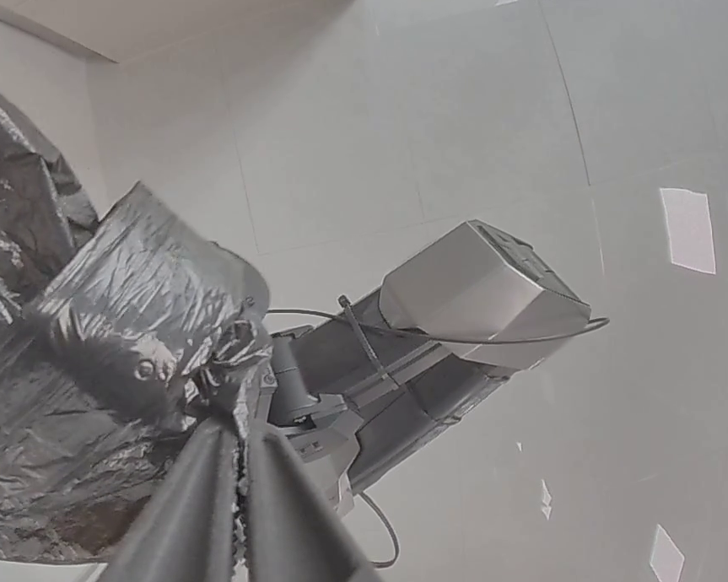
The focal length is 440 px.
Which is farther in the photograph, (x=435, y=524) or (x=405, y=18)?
(x=435, y=524)

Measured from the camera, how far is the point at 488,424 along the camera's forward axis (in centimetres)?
106.7

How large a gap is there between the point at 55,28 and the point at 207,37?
0.372 meters

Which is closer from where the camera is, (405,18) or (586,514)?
(405,18)

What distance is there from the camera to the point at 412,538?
1.147 metres

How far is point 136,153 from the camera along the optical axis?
960mm

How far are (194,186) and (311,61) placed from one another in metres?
0.414

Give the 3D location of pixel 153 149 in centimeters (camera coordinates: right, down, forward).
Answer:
(-51.5, -34.6, 95.7)

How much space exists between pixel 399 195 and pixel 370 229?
98 millimetres

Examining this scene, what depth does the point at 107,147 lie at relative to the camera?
95.8 cm

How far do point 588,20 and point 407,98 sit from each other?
470 millimetres

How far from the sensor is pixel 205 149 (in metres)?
0.954

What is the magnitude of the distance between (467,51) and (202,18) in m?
0.622

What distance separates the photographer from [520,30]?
87.6 cm

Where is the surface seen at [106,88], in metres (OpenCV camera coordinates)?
(-0.662, -0.525, 0.924)

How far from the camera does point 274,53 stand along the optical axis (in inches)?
35.50

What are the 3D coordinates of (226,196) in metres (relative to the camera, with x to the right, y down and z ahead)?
(-0.319, -0.221, 0.976)

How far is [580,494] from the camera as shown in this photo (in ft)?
3.630

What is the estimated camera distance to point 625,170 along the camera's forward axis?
3.064 ft

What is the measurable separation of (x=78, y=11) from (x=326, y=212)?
2.354 ft
